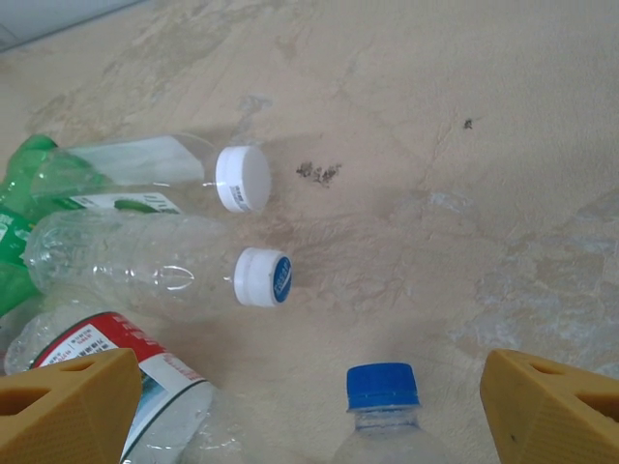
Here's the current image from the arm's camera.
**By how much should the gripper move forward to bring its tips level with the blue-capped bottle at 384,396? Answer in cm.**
3.9 centimeters

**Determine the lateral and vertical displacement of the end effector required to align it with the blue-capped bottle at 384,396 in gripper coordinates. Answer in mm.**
Right 30 millimeters and down 58 millimeters

